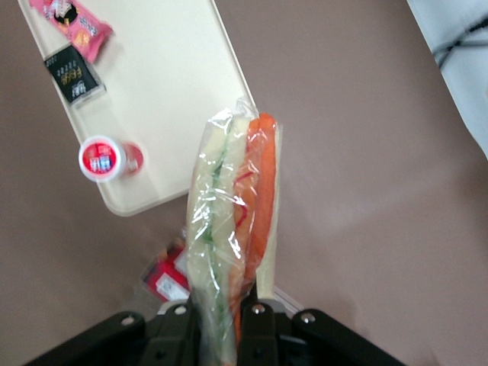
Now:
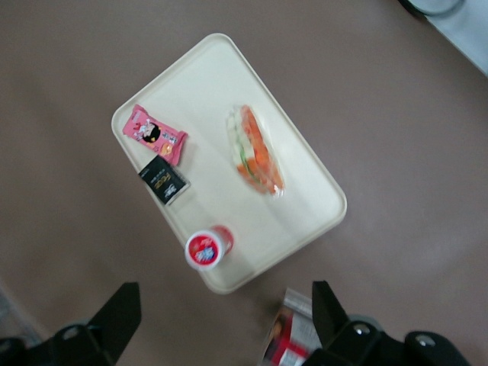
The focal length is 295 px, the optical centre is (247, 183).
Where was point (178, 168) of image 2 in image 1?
[94, 66]
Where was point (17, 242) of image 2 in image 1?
out of view
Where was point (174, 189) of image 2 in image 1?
[83, 87]
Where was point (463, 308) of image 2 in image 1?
[348, 268]
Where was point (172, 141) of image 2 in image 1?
[91, 31]
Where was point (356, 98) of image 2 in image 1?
[304, 40]
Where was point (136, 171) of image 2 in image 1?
[42, 56]
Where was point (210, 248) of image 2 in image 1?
[106, 158]
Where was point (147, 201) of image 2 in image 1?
[51, 98]
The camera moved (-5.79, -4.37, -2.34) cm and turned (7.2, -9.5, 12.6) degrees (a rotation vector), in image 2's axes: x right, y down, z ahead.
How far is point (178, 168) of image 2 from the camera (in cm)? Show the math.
Match in image 1: (94, 66)
Lens distortion: small
Without the rotation = (94, 66) rotated by (-7.2, 9.5, -12.6) degrees = (140, 140)
Shift in x = 140 - 178 = -38 px
Pixels from centre = 140 - 247 = -107 px
Depth = (focal length * move right - pixels from centre * move ahead) / shift = (295 * (-5.79) - (-107) * (-2.34)) / (-38) = (-1708.05 - 250.38) / (-38) = -1958.43 / (-38) = 51.5 cm
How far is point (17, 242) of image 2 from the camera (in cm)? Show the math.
Match in image 1: out of view, so can't triangulate
Depth: about 56.7 cm
